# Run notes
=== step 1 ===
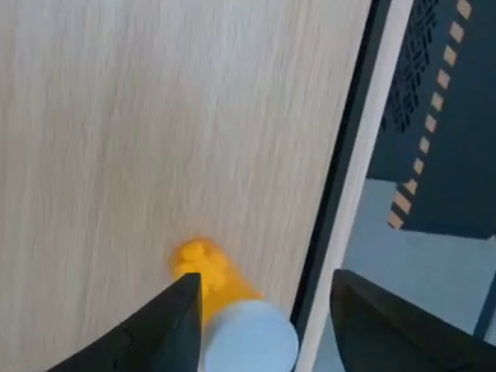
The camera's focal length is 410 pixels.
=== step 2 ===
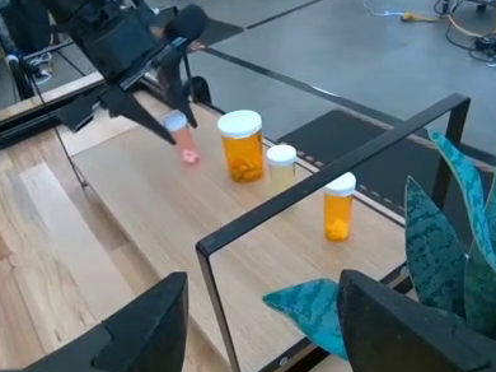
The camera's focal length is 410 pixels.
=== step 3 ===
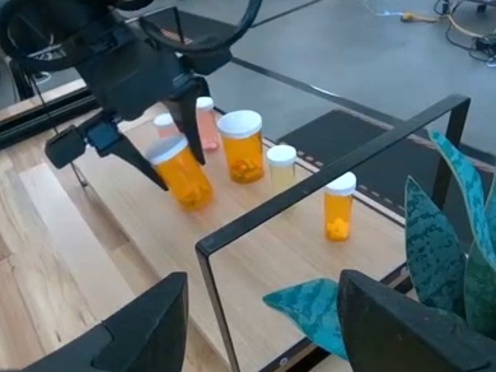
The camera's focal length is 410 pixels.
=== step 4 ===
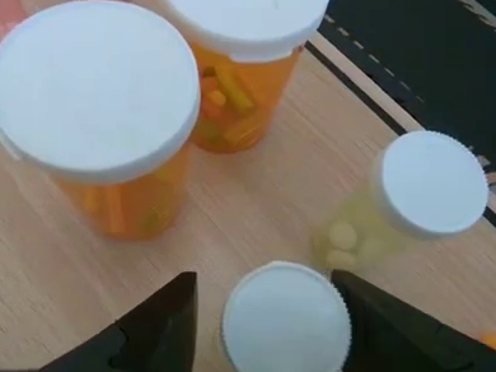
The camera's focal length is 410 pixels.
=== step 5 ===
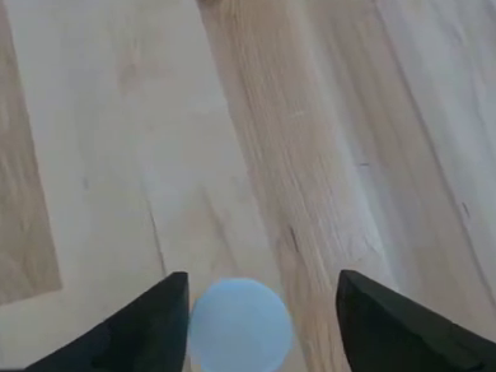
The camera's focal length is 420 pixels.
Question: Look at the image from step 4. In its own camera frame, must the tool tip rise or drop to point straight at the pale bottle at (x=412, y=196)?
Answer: up

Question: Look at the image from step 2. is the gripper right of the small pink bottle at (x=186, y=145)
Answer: yes

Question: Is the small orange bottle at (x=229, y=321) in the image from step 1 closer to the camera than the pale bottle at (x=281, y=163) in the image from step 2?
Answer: yes

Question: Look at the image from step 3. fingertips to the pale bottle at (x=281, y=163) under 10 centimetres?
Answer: no

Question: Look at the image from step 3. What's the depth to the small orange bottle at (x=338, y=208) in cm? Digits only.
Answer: 35.0

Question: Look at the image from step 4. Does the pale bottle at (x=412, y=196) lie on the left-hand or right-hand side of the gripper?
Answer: right

